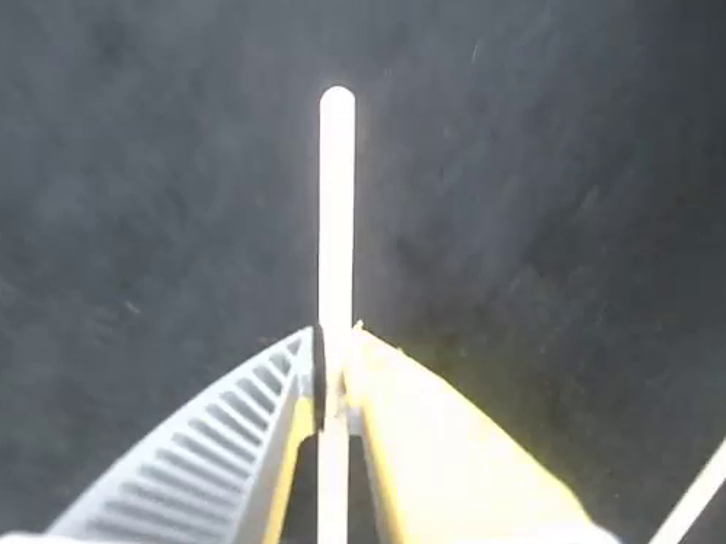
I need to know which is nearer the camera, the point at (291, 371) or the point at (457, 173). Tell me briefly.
The point at (291, 371) is nearer.

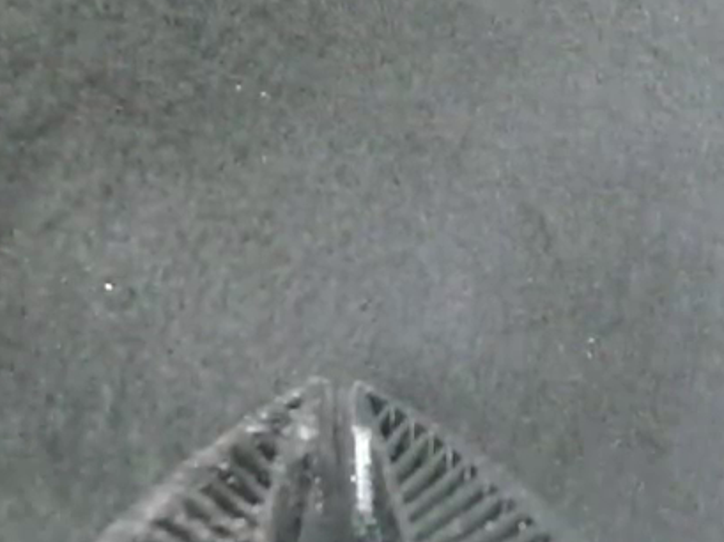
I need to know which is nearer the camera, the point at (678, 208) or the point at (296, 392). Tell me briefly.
The point at (296, 392) is nearer.

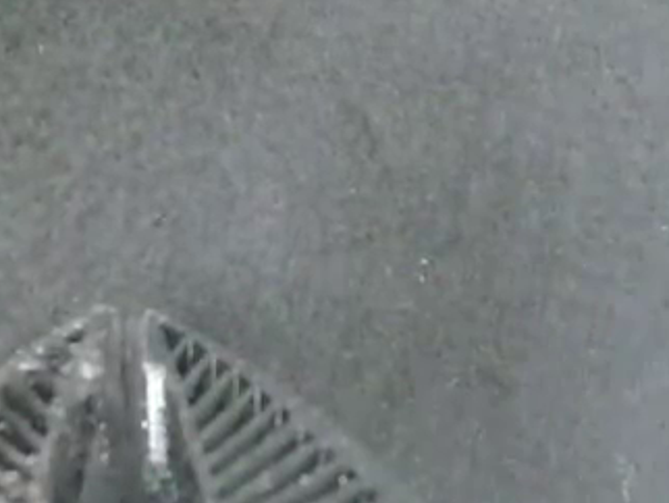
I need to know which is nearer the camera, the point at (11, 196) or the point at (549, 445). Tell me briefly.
The point at (11, 196) is nearer.

